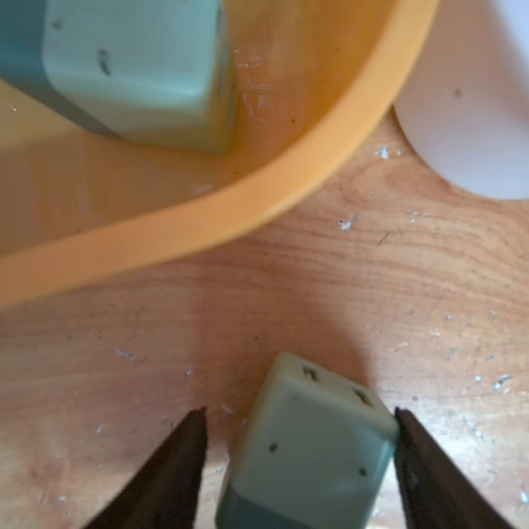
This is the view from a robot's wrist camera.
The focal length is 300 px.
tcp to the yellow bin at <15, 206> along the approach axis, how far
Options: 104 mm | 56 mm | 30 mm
30 mm
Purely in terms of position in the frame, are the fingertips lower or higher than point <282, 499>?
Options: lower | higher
higher
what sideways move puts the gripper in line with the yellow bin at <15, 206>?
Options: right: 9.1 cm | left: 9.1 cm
left: 9.1 cm
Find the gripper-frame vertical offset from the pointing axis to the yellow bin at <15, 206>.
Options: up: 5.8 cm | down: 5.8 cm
up: 5.8 cm
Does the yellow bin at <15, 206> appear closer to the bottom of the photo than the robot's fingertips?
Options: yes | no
no
